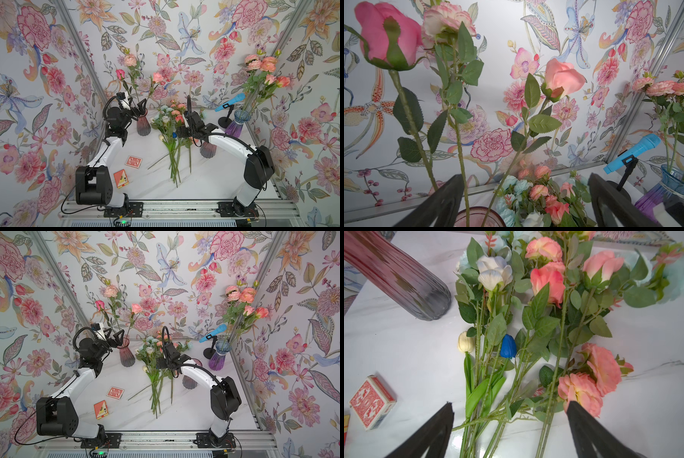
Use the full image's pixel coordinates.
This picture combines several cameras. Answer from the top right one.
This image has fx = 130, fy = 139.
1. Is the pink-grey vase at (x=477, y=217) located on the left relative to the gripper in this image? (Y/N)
Y
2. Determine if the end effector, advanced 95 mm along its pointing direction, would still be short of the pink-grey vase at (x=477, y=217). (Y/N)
N
